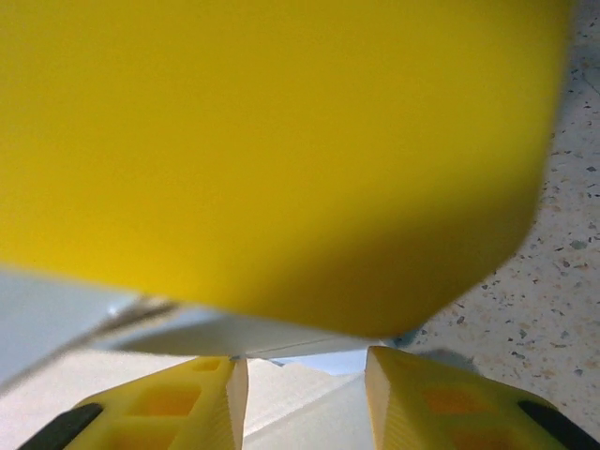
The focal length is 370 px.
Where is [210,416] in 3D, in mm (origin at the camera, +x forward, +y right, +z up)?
(61, -15, -32)

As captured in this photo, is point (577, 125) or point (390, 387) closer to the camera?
point (390, 387)

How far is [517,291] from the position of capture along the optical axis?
14.2 centimetres

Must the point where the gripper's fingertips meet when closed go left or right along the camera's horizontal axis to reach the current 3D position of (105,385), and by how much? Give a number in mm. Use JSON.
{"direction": "left", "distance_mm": 108}

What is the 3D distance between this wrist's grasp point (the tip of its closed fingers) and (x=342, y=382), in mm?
69

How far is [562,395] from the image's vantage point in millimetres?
119

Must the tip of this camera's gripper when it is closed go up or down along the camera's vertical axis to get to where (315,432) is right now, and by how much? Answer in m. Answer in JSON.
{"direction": "down", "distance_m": 0.047}

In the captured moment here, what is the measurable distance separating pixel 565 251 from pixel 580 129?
0.219ft

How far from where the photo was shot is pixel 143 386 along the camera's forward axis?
2.76 inches

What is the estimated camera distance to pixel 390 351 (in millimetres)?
85

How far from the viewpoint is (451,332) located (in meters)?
0.143

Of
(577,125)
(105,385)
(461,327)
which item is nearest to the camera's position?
(461,327)

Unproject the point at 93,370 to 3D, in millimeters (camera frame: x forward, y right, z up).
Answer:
(205, -117, -80)

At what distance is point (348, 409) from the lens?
14.6 centimetres

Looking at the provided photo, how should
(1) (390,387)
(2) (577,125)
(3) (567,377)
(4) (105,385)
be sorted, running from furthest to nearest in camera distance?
(4) (105,385), (2) (577,125), (3) (567,377), (1) (390,387)

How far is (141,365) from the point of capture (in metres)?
0.192

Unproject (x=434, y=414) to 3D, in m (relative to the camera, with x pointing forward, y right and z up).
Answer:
(0.060, 0.022, -0.031)

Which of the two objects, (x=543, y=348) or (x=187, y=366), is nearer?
(x=187, y=366)

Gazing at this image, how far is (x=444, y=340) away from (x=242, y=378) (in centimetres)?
9.0

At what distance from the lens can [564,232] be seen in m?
0.147

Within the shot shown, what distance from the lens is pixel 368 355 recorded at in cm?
8.8

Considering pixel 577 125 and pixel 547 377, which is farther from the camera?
pixel 577 125

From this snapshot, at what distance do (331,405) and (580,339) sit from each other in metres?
0.094

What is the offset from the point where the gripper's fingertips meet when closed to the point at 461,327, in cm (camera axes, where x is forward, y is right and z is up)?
(5.0, 6.1, -0.4)

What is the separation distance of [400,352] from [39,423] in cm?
21.5

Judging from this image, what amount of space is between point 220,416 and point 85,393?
0.175m
